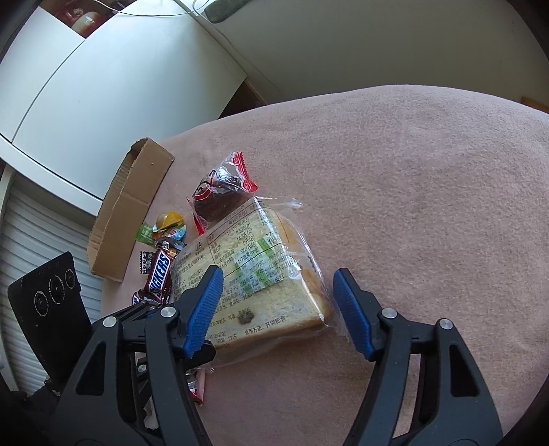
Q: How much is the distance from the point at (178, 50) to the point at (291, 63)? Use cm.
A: Roughly 34.7 cm in a straight line.
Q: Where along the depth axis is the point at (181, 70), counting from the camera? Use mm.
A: Roughly 461 mm from the viewpoint.
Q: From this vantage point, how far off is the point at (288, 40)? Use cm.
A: Depth: 44.2 cm.
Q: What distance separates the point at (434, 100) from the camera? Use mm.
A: Looks like 115 mm.
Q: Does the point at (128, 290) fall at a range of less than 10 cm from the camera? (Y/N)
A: N
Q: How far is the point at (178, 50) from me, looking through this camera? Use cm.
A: The camera is 42.8 cm from the point at (178, 50).
